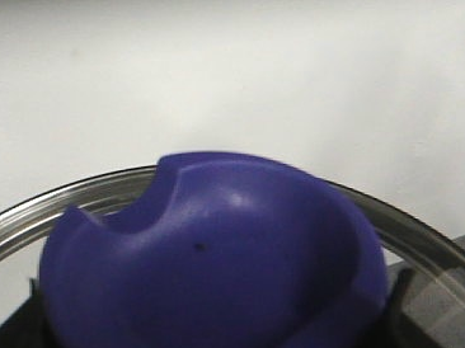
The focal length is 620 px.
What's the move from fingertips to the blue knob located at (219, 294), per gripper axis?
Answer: right 0.1 centimeters / up 1.2 centimeters / back 0.7 centimeters
